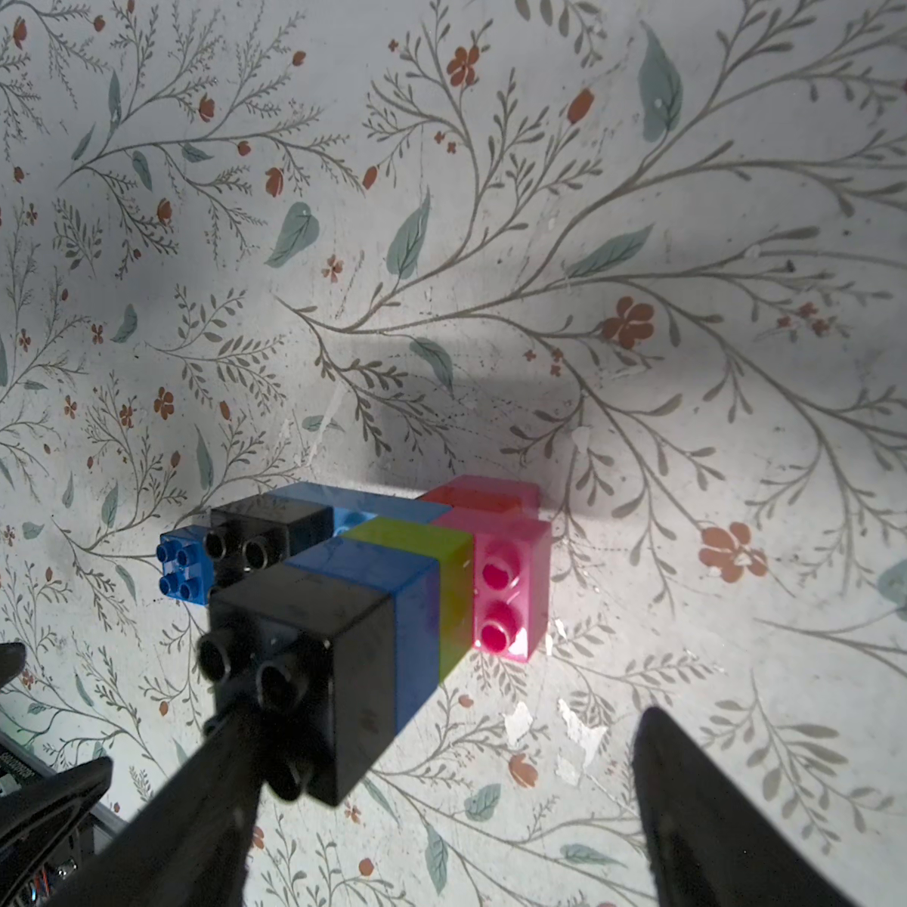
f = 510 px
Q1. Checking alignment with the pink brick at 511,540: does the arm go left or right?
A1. right

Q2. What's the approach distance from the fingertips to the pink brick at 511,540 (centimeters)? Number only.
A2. 4.6

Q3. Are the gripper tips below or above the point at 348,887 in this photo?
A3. above

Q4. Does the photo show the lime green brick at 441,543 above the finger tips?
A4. yes

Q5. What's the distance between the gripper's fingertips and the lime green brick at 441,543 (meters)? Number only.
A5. 0.043

